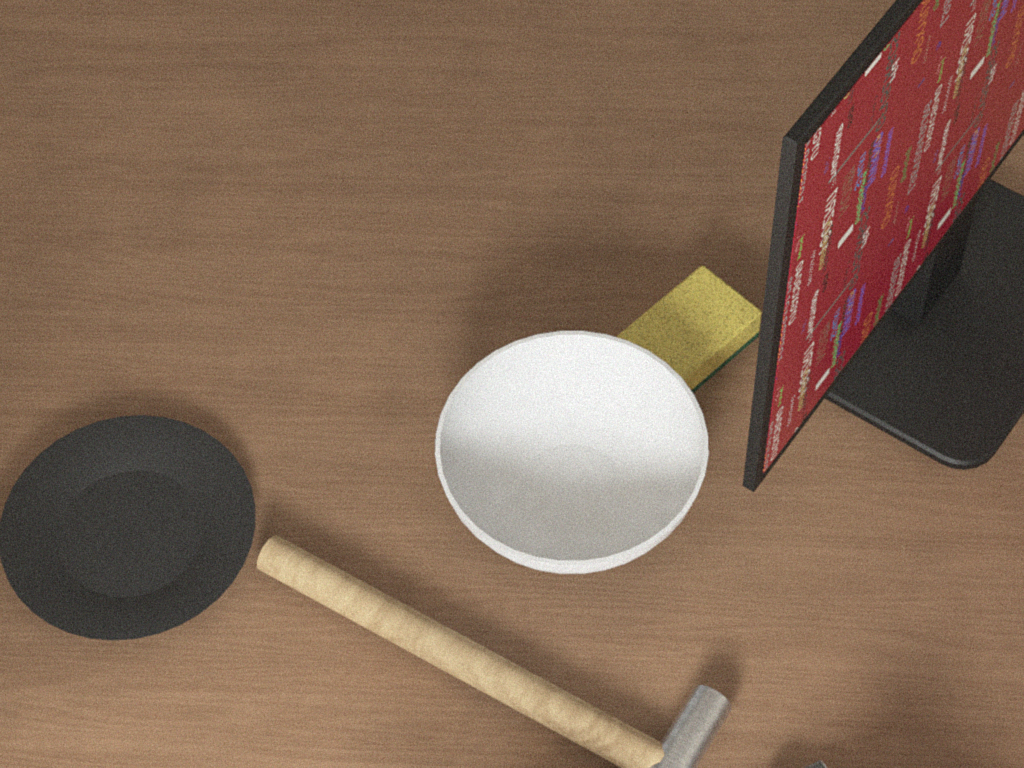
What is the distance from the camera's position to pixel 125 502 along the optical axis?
60.17 inches

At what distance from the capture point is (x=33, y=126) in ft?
5.597

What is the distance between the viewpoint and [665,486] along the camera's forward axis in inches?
59.44

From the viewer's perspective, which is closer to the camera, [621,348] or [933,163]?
[933,163]

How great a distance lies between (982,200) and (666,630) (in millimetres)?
402

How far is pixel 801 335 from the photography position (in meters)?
1.280

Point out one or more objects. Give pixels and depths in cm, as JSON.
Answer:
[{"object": "monitor", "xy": [893, 215], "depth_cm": 132.1}, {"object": "bowl", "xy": [571, 451], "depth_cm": 154.1}]

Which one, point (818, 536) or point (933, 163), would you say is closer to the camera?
point (933, 163)

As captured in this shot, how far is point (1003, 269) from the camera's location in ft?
5.260

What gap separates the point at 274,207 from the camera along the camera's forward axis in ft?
5.448

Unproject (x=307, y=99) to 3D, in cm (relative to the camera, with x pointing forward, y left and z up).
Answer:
(171.3, 15.1, 20.9)

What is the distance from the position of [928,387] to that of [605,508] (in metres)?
0.234

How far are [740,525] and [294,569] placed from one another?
11.41 inches

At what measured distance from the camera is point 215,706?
145.2 cm

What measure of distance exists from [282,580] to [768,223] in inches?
17.12

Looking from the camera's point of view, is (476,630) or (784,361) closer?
(784,361)

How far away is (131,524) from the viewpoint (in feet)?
4.985

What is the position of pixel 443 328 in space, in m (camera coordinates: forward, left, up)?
(1.601, 0.047, 0.038)
